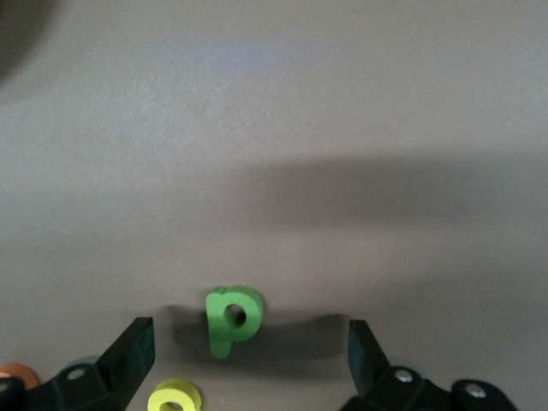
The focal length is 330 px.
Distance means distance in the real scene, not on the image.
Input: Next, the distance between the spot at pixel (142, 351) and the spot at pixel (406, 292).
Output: Approximately 117 millimetres.
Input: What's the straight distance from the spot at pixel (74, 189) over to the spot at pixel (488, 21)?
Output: About 190 millimetres apart.
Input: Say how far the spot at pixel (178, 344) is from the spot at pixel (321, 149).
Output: Straight line: 115 millimetres.
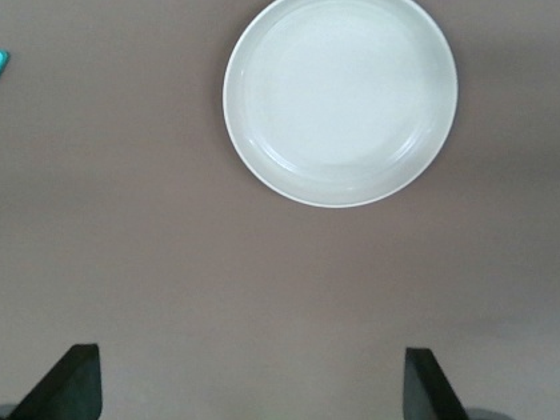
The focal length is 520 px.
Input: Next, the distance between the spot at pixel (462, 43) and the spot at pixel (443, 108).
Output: Approximately 58 millimetres.
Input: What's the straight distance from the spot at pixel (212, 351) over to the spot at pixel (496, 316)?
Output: About 313 millimetres apart.
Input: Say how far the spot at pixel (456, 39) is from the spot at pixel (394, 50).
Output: Straight line: 56 millimetres.
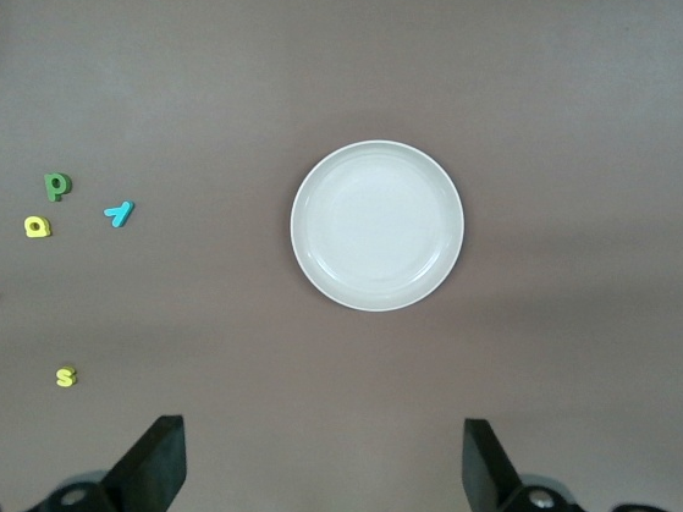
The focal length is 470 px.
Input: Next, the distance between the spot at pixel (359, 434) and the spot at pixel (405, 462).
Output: Approximately 75 millimetres.
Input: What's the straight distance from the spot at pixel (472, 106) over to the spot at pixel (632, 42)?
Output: About 188 millimetres apart.
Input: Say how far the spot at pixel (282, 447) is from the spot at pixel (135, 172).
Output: Straight line: 399 millimetres.
